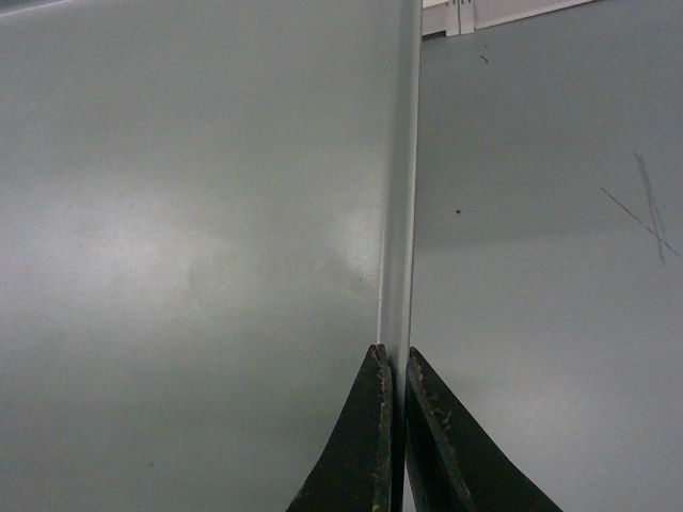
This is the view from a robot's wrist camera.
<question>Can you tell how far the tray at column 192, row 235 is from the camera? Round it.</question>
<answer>That's 0.13 meters.</answer>
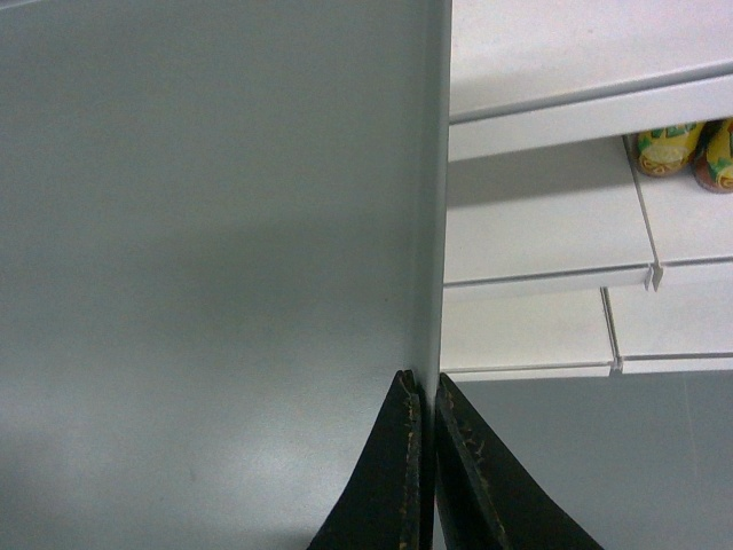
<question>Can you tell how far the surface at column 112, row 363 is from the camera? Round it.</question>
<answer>That's 0.13 meters.</answer>
